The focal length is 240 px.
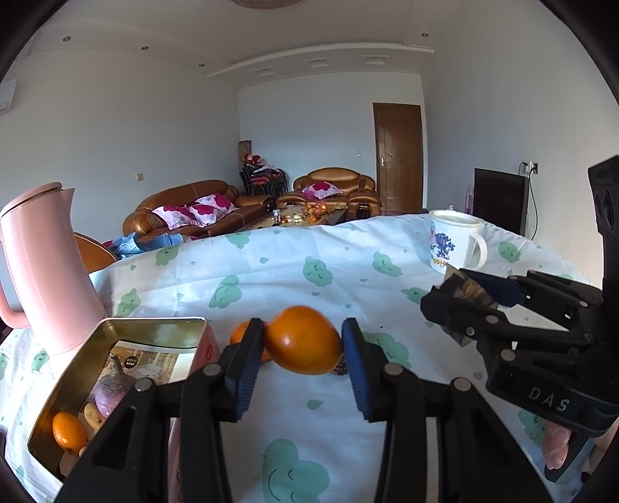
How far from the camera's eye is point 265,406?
6.62 inches

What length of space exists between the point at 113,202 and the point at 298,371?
2812 millimetres

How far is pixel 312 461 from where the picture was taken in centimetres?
12.1

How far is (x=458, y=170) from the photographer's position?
8.064 ft

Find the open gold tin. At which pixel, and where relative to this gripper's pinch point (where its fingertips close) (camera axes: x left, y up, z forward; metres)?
(153, 323), offset (0.159, -0.028, 0.079)

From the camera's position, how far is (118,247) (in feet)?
3.483

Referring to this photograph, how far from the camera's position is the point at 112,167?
1789 mm

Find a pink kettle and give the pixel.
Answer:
(43, 263)

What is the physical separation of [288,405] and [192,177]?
3.645 metres

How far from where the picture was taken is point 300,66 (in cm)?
303.3

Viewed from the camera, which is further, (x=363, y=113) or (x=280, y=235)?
(x=363, y=113)

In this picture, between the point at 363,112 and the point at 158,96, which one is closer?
the point at 158,96

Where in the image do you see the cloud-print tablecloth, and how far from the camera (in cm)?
(294, 267), 38.4 cm

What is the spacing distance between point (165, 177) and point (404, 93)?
415.4 cm

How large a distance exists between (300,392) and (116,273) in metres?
0.372

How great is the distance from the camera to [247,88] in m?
3.715

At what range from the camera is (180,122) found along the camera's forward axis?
8.639 feet

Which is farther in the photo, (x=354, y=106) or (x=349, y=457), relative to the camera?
(x=354, y=106)

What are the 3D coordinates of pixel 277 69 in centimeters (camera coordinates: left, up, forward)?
(43.8, 343.0, 308.8)

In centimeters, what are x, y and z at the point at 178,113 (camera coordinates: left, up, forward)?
(180.2, 217.9, 255.2)
